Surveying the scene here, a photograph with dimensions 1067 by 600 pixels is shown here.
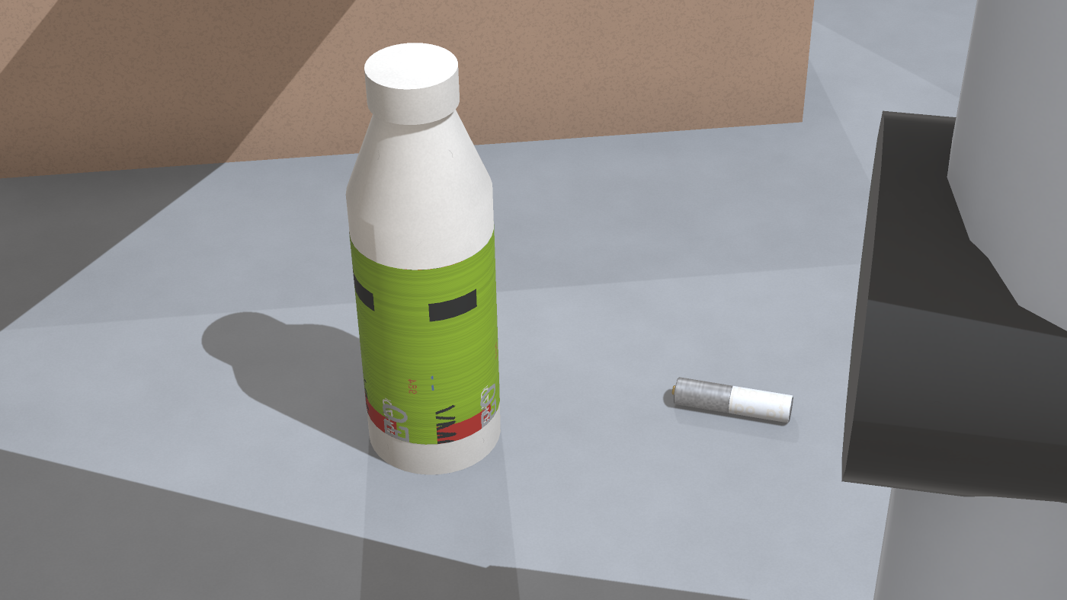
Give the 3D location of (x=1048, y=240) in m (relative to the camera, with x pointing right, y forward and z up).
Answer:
(0.098, 0.317, 0.011)

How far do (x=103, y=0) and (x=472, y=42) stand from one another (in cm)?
16.2

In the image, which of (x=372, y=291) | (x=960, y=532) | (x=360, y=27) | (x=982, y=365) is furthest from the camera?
(x=360, y=27)

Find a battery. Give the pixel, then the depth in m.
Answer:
(732, 400), 0.628 m

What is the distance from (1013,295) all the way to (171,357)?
413 millimetres

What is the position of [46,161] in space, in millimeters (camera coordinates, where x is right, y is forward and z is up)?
(-224, 769, 64)

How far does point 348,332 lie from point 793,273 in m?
0.188

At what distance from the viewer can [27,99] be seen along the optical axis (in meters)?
0.749

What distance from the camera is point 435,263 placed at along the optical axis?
1.816 ft

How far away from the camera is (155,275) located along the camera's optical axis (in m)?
0.710

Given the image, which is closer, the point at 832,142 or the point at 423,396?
the point at 423,396

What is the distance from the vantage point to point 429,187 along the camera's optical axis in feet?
1.775

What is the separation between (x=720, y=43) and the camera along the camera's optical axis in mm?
770

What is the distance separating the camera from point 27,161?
30.23 inches

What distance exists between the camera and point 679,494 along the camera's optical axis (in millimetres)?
601

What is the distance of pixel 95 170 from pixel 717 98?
292 mm

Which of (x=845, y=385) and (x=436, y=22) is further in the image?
(x=436, y=22)

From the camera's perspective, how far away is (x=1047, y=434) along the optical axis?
1.105 ft
